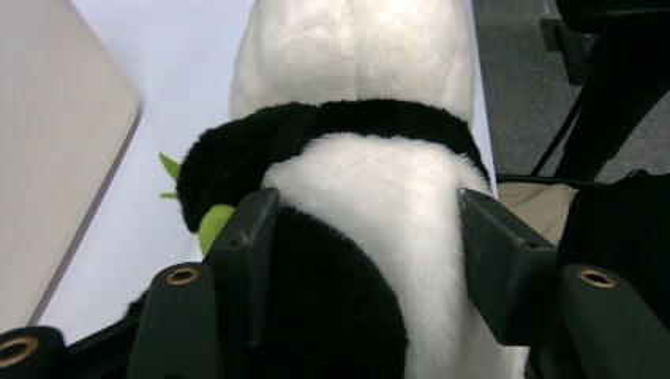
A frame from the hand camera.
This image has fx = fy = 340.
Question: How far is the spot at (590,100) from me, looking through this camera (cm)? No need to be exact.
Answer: 39 centimetres

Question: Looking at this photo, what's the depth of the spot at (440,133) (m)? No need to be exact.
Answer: 0.11 metres

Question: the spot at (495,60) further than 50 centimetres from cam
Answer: yes

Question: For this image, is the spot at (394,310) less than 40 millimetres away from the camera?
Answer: no

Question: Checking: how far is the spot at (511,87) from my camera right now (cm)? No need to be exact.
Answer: 114 centimetres

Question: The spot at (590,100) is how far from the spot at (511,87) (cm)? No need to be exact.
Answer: 84 centimetres

